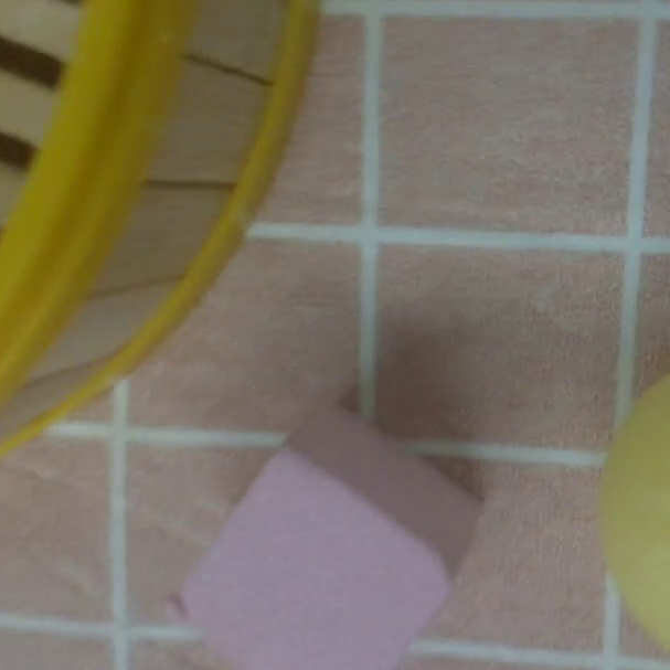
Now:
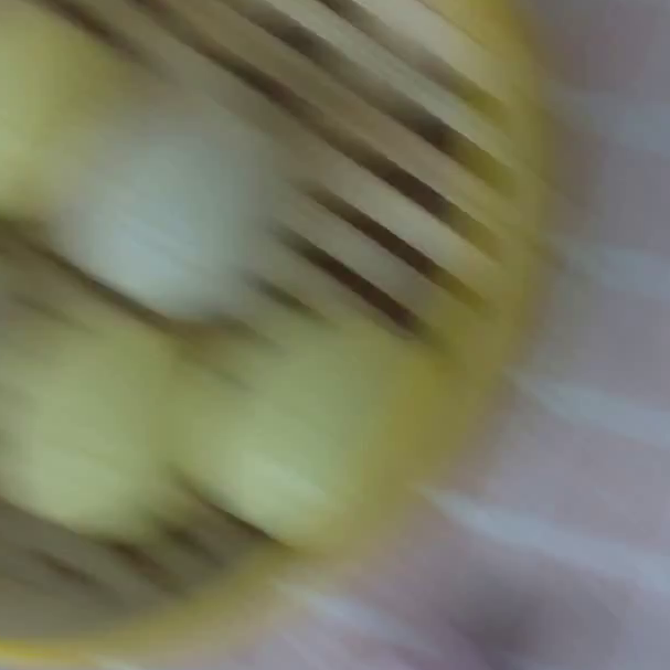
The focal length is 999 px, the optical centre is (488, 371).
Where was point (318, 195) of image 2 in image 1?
out of view
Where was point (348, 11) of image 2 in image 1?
out of view
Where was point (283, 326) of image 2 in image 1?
out of view
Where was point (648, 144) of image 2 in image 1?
out of view
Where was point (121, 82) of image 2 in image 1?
out of view
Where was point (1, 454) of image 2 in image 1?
out of view
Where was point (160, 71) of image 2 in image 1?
out of view
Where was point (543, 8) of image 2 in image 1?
out of view
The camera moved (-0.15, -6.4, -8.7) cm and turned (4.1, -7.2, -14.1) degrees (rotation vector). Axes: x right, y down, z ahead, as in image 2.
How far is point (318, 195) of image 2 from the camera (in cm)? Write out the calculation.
In image 1: out of view, so can't triangulate
Estimated depth ≈ 25.6 cm
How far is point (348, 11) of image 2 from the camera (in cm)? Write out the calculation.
In image 1: out of view, so can't triangulate
Estimated depth ≈ 26.6 cm
